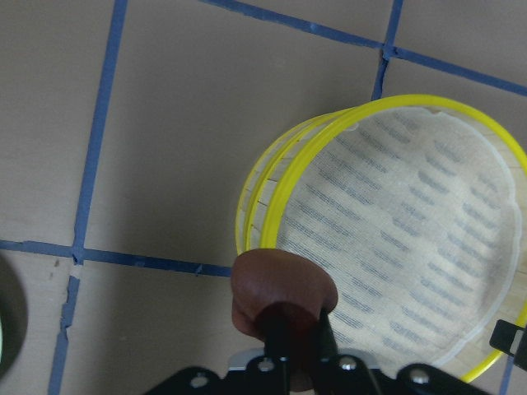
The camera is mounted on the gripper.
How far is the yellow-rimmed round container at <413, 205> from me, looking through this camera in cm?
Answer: 30.0
